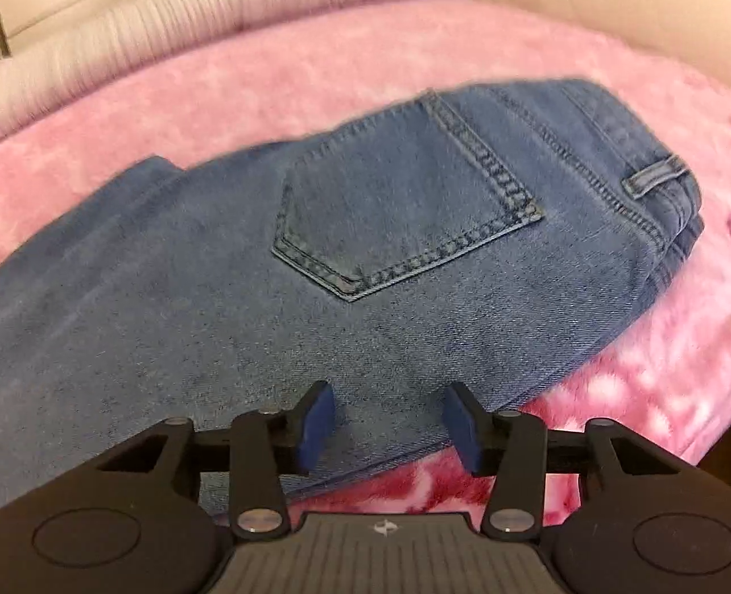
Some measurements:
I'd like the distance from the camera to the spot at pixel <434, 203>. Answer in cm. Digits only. 21.2
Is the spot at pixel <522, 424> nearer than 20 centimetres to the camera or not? Yes.
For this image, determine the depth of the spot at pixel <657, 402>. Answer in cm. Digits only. 15.5
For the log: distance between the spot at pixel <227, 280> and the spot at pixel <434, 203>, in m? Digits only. 0.113
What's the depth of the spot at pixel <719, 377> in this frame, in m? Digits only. 0.157
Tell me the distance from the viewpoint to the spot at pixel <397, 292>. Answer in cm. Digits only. 19.0
